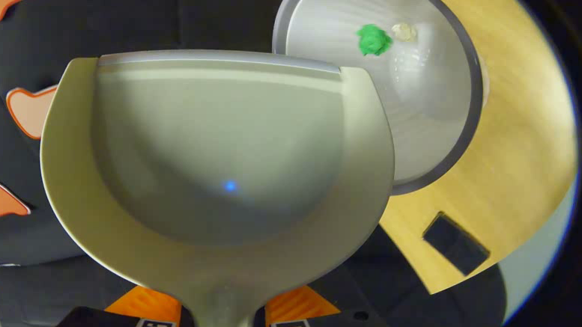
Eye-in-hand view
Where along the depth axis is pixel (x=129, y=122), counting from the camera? It's 0.123 m away.
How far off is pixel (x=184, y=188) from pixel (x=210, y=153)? That's roughly 0.031 m.
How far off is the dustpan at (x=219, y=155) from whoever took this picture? 0.142 m.
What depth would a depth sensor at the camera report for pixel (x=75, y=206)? 0.082 m or so.
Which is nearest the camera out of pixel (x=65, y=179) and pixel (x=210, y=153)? Should be pixel (x=65, y=179).
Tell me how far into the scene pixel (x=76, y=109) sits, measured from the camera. About 0.098 m.
